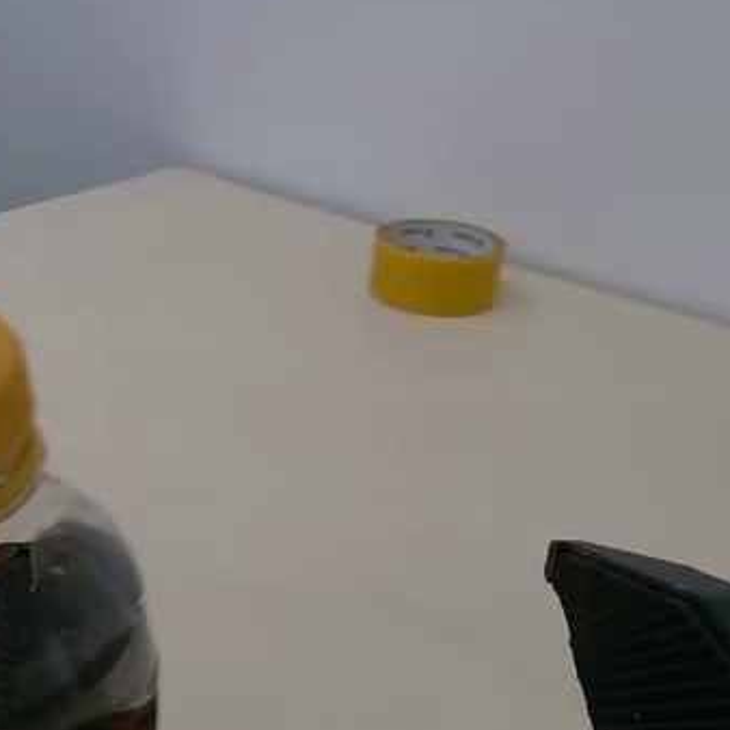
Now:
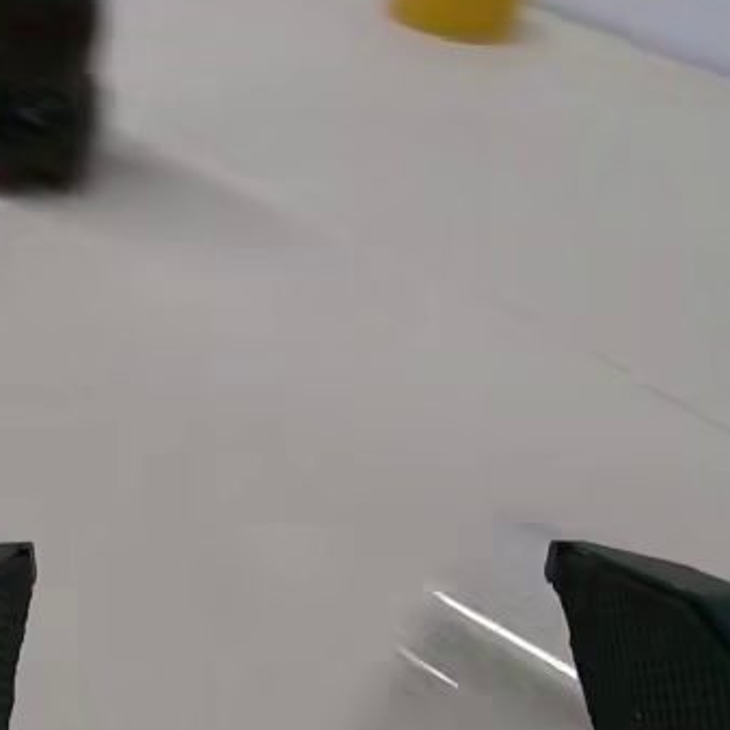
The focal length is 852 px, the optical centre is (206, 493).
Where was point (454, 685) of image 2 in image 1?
out of view
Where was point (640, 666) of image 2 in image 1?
on the gripper
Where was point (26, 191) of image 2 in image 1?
hidden
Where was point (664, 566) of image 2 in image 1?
on the gripper
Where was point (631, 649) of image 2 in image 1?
on the gripper
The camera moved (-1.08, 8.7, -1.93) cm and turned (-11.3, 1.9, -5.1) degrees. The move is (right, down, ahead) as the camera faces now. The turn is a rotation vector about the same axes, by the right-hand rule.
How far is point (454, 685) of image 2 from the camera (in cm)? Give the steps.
Match in image 1: out of view, so can't triangulate
Depth ≈ 20.3 cm
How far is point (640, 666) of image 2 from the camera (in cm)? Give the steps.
Match in image 1: it moves with the camera, so can't triangulate
Depth ≈ 8.2 cm
